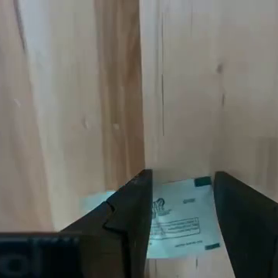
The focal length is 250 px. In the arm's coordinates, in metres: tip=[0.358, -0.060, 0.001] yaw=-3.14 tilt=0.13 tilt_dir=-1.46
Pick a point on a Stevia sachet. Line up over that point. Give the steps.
Stevia sachet: pixel (177, 226)
Where the gripper would land: (186, 178)
Error right in the image: about -0.003 m
Error up in the image: about -0.025 m
Image right, in the arm's axes = (cos(yaw), sin(yaw)) = (cos(-3.14), sin(-3.14)) = (-1.000, -0.002)
Image up, in the arm's axes = (-sin(yaw), cos(yaw)) = (0.002, -1.000)
Move = error right * image right + error up * image up = -0.003 * (-1.000, -0.002) + (-0.025) * (0.002, -1.000) = (0.003, 0.025) m
New position = tip + move = (0.358, -0.060) + (0.003, 0.025) = (0.361, -0.035) m
Length of the move = sqrt(0.003^2 + 0.025^2) = 0.025 m
Lined up already (within 0.02 m)? 0.025 >= 0.02, so no
